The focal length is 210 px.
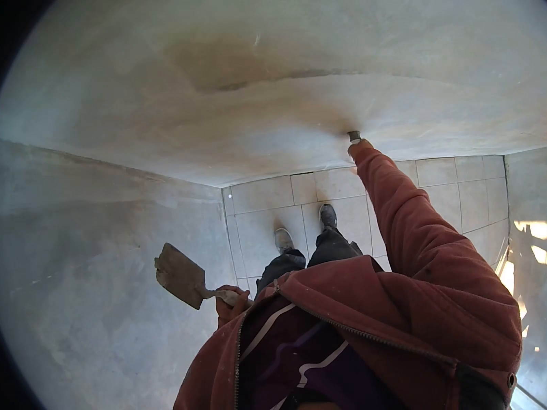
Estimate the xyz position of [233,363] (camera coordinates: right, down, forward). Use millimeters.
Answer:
(-46, 161, 167)

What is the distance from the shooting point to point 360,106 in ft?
1.21

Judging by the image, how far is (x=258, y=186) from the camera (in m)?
1.25

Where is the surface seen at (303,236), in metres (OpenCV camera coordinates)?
(0.173, 0.182, 1.211)

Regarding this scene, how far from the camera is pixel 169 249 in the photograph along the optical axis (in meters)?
0.35

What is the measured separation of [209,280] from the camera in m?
0.89

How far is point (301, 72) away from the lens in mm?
250

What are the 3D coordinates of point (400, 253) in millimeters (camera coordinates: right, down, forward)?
(149, 58, 212)

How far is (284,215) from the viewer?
4.088 ft

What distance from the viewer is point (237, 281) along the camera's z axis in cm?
127.1

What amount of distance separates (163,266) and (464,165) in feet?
6.11

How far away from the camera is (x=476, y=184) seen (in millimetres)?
1071

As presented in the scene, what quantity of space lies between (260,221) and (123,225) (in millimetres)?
876

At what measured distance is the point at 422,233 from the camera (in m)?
0.18
